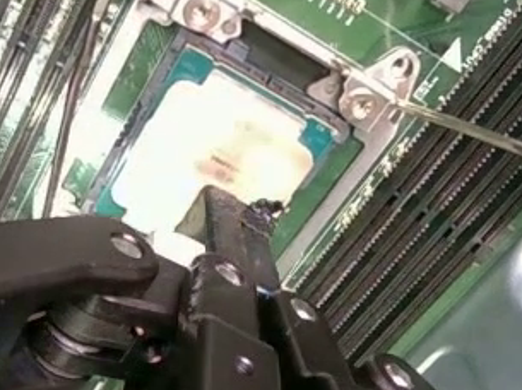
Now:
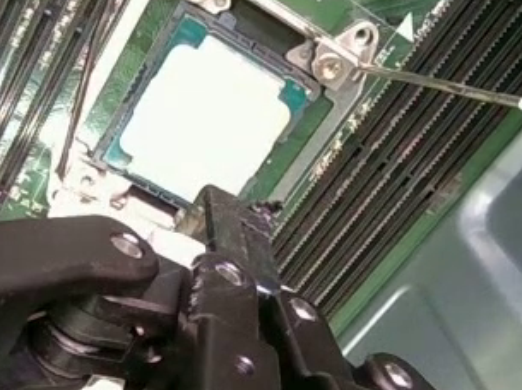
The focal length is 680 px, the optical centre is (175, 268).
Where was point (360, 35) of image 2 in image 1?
[397, 64]
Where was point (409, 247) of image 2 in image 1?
[450, 301]
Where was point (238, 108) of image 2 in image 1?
[251, 153]
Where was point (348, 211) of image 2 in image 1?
[379, 264]
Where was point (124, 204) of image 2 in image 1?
hidden
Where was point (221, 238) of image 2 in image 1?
on the gripper
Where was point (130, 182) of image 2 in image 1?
hidden
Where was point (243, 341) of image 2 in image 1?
on the gripper
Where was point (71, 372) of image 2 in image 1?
on the gripper
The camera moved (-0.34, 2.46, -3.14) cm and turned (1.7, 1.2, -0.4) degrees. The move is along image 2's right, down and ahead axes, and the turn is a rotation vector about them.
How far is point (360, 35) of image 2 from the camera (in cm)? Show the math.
Same point in image 1: (397, 64)
Lens distortion: small
Without the rotation = (397, 64) rotated by (-1.7, -1.2, 0.4) degrees = (381, 89)
Parallax in y = 89 - 35 = 54 px
Pixels from centre = 89 - 268 = -179 px
Depth = (focal length * move down - pixels from centre * move ahead) / parallax = (680 * 2.46 - (-179) * (-3.14)) / 54 = (1672.8 - 562.06) / 54 = 1110.74 / 54 = 20.6 cm
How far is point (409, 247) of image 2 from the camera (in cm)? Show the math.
Same point in image 1: (450, 301)
Lens distortion: small
Without the rotation = (450, 301) rotated by (-1.7, -1.2, 0.4) degrees = (434, 323)
Parallax in y = 323 - 247 = 76 px
Pixels from centre = 323 - 268 = 55 px
Depth = (focal length * move down - pixels from centre * move ahead) / parallax = (680 * 2.46 - 55 * (-3.14)) / 76 = (1672.8 - (-172.7)) / 76 = 1845.5 / 76 = 24.3 cm
